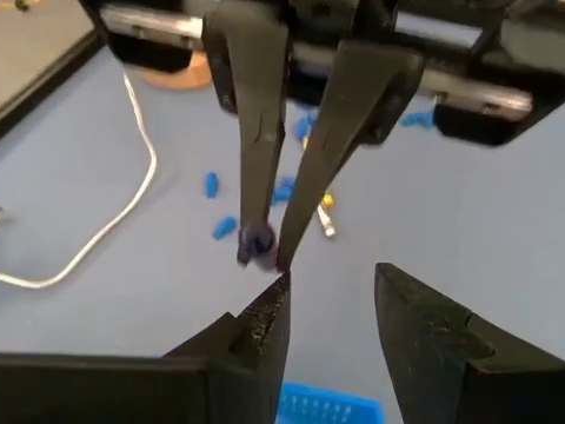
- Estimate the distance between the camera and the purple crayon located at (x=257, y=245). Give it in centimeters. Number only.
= 12.6
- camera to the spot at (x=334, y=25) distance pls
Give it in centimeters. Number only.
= 13.3
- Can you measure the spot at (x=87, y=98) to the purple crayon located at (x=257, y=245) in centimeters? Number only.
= 44.5
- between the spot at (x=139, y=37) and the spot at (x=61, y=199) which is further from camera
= spot at (x=61, y=199)
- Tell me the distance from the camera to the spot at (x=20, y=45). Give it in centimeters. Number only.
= 215.0
